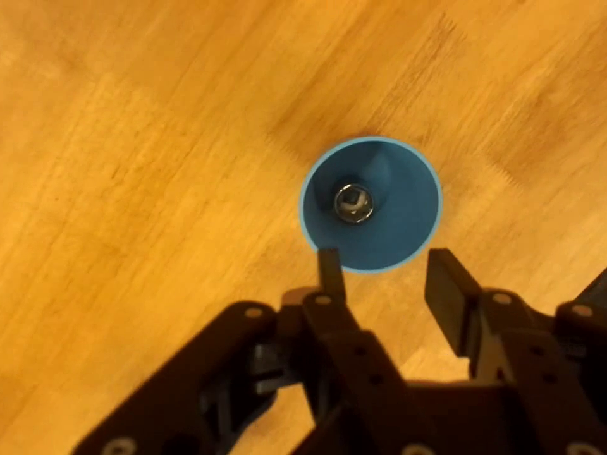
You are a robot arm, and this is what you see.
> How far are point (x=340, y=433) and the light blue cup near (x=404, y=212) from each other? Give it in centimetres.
22.1cm
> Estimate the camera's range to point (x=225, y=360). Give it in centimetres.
9.9cm
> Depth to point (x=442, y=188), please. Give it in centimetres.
33.3cm
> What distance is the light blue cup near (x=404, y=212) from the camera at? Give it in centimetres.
29.2cm
